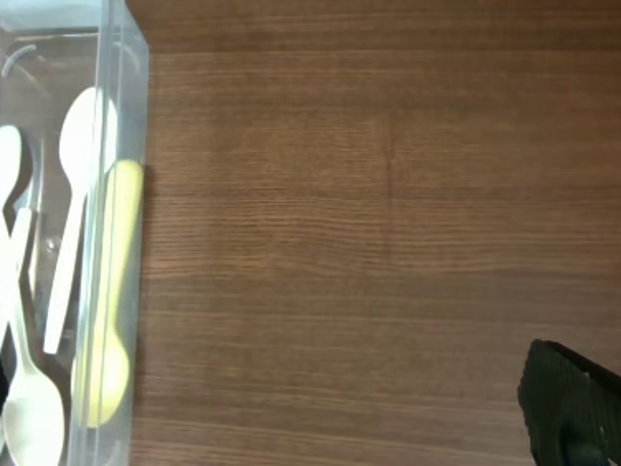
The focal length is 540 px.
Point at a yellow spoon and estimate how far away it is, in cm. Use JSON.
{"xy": [109, 364], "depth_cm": 31.6}
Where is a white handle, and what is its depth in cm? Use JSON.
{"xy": [65, 283], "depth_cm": 33.9}
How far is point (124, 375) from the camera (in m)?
0.318
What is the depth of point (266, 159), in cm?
34.9
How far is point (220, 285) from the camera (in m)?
0.334
